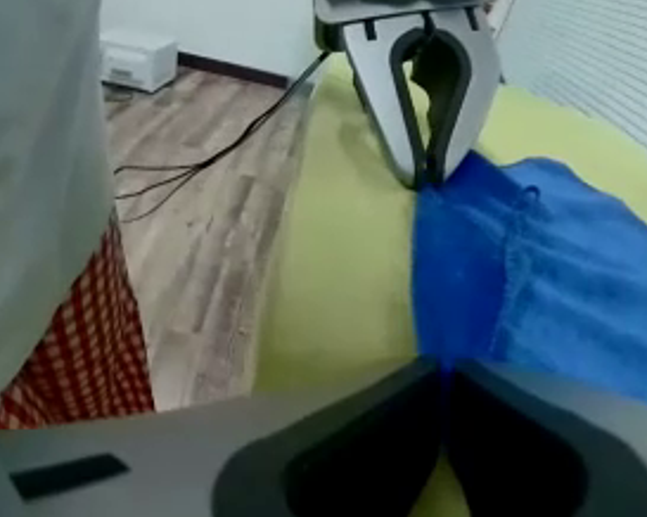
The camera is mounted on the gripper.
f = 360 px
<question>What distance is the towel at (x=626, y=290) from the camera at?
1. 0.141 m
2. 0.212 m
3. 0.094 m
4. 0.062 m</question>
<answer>1</answer>
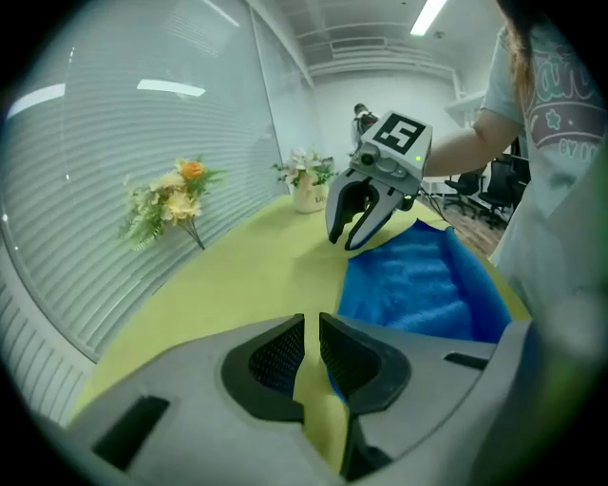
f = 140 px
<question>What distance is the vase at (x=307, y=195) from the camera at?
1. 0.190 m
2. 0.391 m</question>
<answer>2</answer>
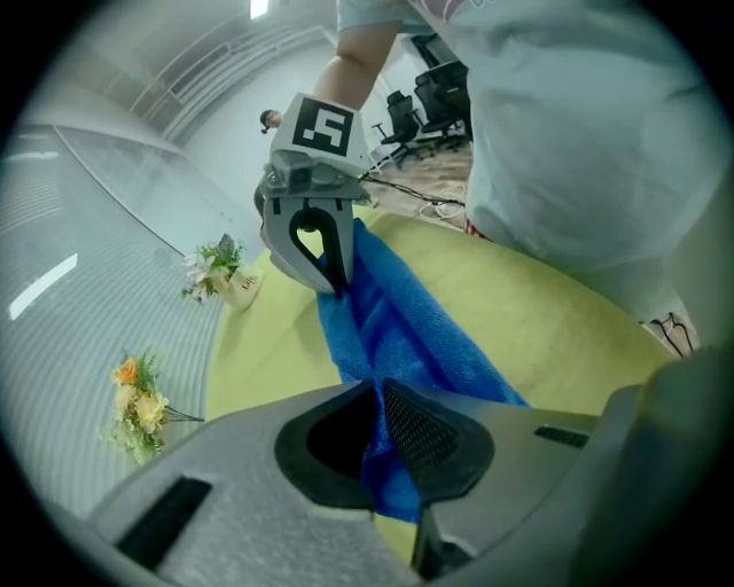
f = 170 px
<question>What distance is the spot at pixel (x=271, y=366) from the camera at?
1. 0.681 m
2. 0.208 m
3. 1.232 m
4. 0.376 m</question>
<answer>2</answer>
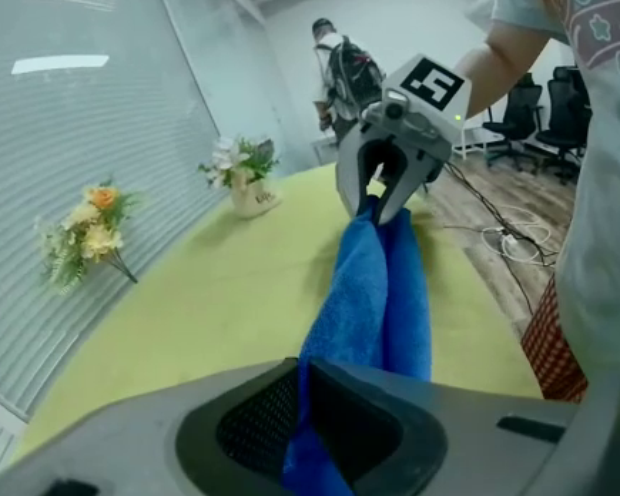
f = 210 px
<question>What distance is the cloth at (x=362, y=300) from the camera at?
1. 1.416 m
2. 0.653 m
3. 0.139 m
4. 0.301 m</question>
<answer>3</answer>
